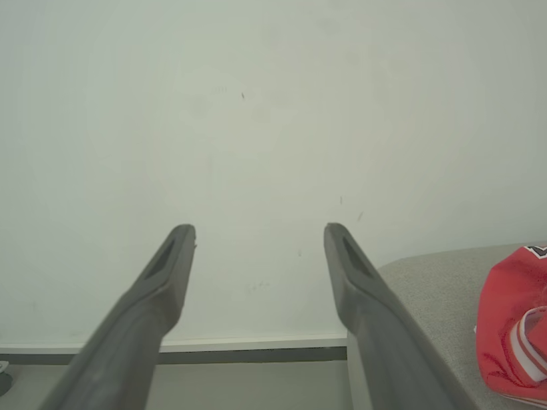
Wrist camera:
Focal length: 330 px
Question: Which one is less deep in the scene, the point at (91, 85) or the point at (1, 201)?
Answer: The point at (91, 85)

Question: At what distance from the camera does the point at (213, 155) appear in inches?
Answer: 22.8 inches

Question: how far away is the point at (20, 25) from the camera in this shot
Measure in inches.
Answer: 20.9 inches

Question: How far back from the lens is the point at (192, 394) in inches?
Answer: 27.2 inches

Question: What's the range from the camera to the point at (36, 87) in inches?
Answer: 22.5 inches

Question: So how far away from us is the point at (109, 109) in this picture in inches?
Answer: 22.5 inches

